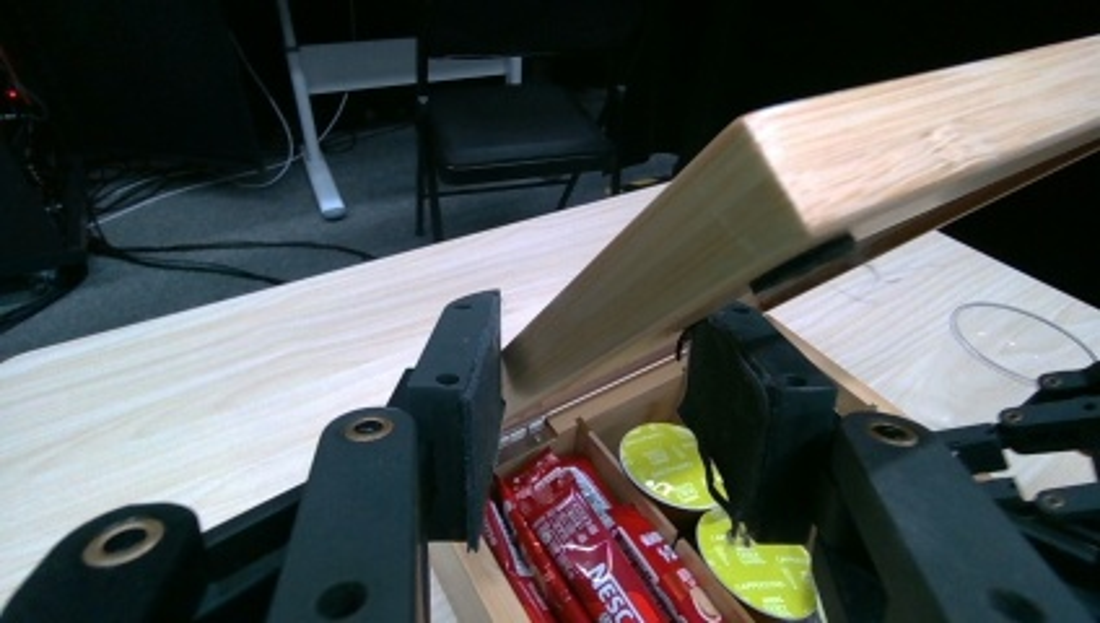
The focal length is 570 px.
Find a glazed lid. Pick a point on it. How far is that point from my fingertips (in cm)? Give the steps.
Where the fingertips would meet: pixel (598, 349), depth ≈ 11.4 cm
Glazed lid: pixel (808, 193), depth ≈ 5.2 cm
Ahead = object depth - fingertip depth = 5.2 - 11.4 = -6.2 cm
Right of the fingertips ≈ 1.4 cm
Down from the fingertips ≈ -1.8 cm
Total distance = sqrt(ahead^2 + right^2 + down^2) = sqrt((-6.2)^2 + 1.4^2 + (-1.8)^2) = 6.6 cm
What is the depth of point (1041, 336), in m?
0.325
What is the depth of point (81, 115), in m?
1.596
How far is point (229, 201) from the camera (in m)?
1.755
